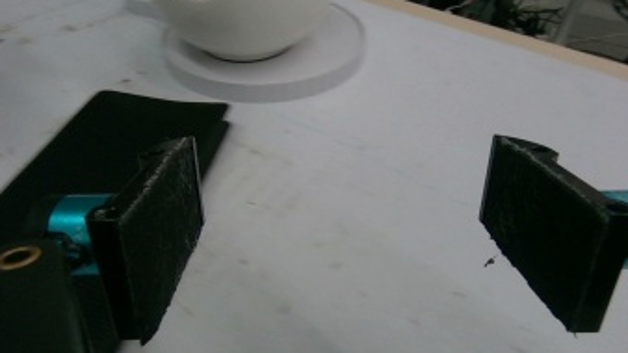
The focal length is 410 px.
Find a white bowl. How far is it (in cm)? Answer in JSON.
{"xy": [242, 8], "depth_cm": 24.7}
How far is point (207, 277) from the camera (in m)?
0.189
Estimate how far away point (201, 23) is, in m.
0.257
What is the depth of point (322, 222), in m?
0.213
